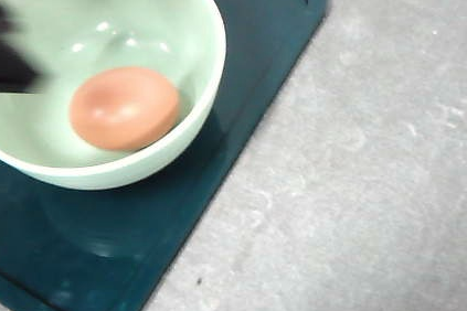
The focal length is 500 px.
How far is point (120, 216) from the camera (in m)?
0.27
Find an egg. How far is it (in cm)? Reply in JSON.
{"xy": [124, 109], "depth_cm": 24.4}
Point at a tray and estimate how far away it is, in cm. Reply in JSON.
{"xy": [74, 260], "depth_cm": 26.7}
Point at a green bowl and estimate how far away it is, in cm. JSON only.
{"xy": [89, 19], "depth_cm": 28.8}
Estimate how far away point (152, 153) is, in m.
0.23
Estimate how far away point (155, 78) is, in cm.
25.4
